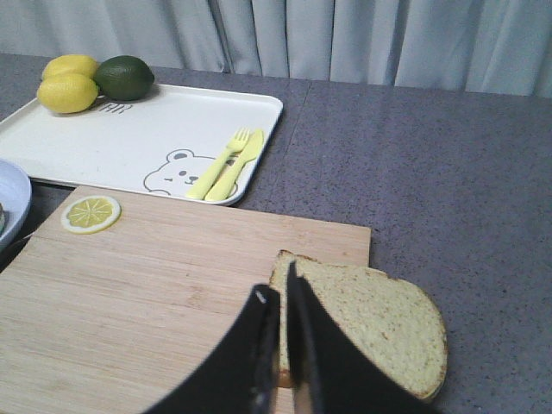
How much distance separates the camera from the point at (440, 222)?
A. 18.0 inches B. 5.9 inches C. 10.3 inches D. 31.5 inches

A.

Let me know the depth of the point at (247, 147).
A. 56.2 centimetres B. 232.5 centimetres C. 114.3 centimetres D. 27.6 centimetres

A.

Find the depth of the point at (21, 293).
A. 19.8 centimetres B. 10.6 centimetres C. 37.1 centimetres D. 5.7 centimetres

C.

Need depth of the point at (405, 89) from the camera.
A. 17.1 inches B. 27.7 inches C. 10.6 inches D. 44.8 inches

B.

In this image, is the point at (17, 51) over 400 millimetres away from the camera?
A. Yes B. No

A.

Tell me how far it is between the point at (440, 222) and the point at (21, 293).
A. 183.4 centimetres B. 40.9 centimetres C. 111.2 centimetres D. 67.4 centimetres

B.

